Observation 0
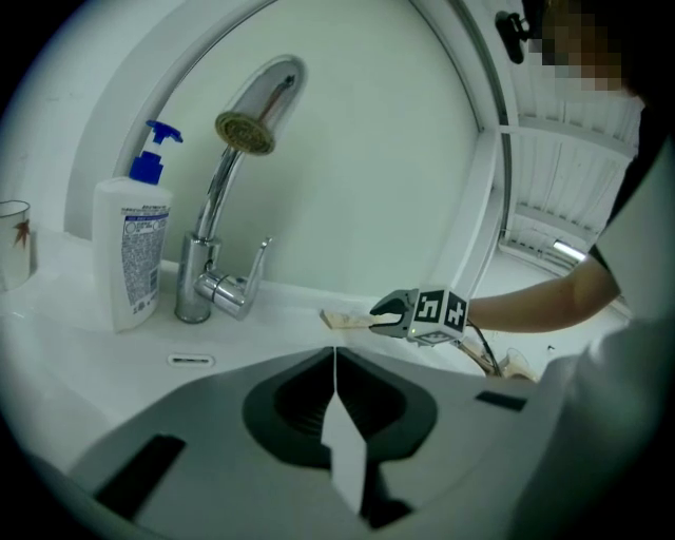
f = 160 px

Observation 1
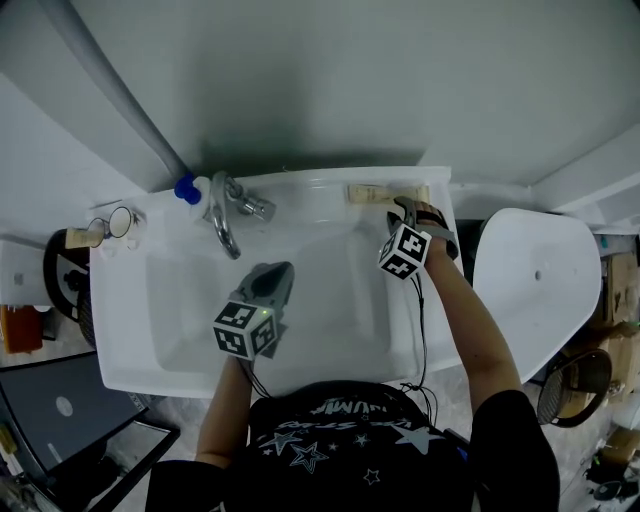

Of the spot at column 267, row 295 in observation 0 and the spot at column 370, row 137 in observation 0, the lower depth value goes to the spot at column 267, row 295 in observation 0.
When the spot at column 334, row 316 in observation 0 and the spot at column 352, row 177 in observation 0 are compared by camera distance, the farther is the spot at column 352, row 177 in observation 0.
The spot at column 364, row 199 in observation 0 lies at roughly 49.0 cm from the camera.
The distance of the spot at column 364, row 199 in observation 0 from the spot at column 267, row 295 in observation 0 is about 41.2 cm.
